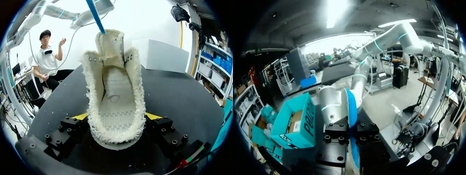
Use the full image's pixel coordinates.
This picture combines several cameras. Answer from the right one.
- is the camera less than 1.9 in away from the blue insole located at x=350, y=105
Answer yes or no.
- no
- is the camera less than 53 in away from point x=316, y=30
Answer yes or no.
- no
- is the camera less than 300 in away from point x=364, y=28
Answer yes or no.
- yes
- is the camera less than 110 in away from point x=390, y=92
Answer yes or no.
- yes
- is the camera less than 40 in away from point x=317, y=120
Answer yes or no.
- yes
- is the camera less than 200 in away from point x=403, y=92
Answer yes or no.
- yes
